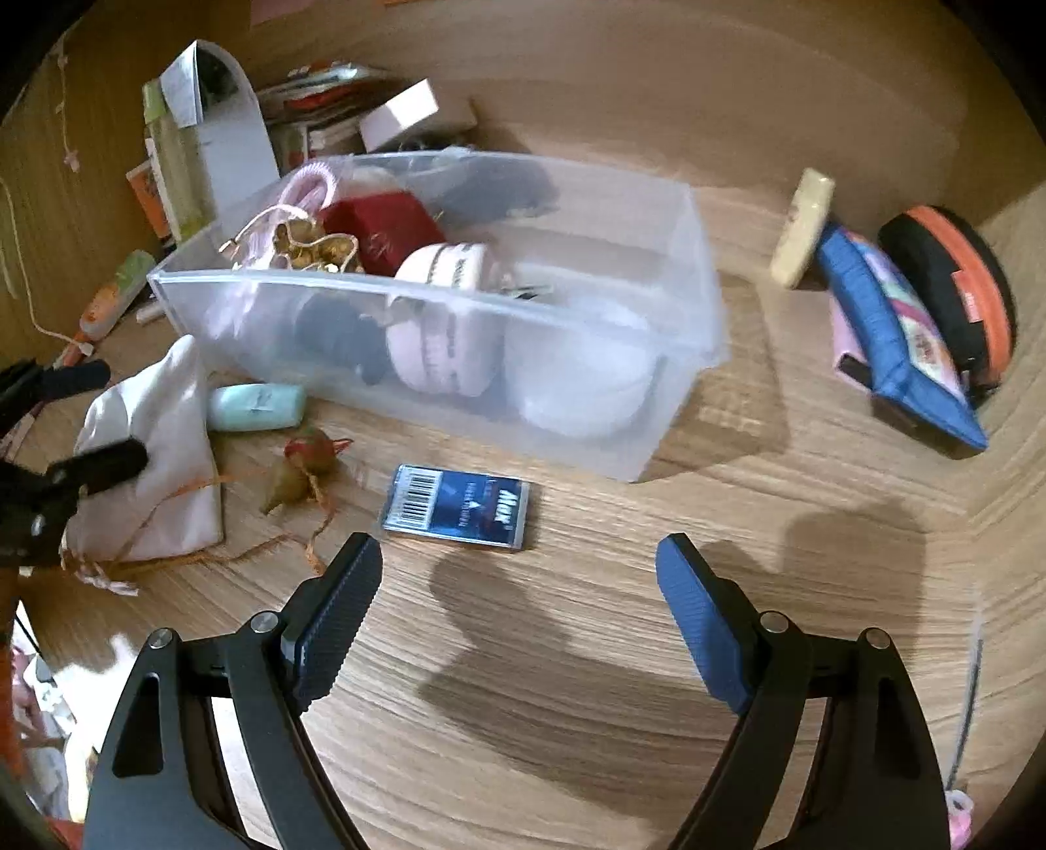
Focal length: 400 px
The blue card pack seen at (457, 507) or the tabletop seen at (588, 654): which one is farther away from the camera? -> The blue card pack
